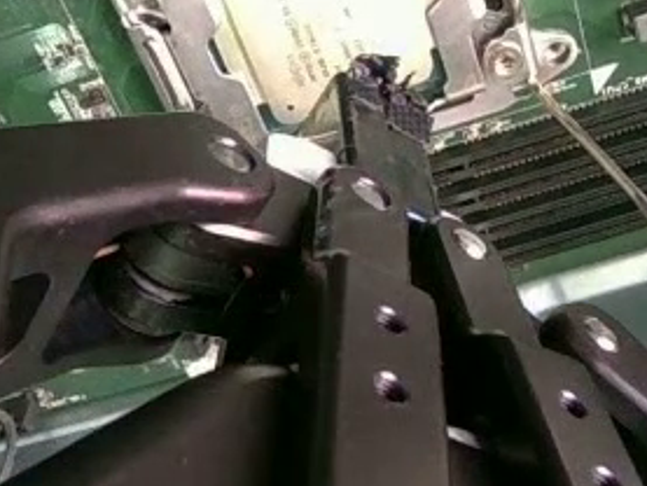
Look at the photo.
Q1. Camera-to-surface at x=255, y=204 range?
[1] 226 millimetres
[2] 28 millimetres
[3] 56 millimetres
[4] 112 millimetres
A1. 4

Q2. Can you tell how much farther the camera is from the surface at x=643, y=276 than from the surface at x=290, y=377?
[1] 902 millimetres
[2] 155 millimetres
[3] 279 millimetres
[4] 501 millimetres
A2. 2

Q3. How much farther away does the surface at x=232, y=96 sit than the surface at x=447, y=318?
[1] 13 millimetres
[2] 96 millimetres
[3] 49 millimetres
[4] 25 millimetres
A3. 2

Q4. How far back from the lens is the surface at x=454, y=178?
[1] 229 millimetres
[2] 385 millimetres
[3] 136 millimetres
A4. 1

Q5. In this picture, how far from the camera is the surface at x=176, y=103?
[1] 210 millimetres
[2] 133 millimetres
A5. 1

Q6. Not the pixel distance, the real one: how far is the surface at x=290, y=377 from the surface at x=454, y=178?
[1] 146 millimetres
[2] 72 millimetres
A6. 1

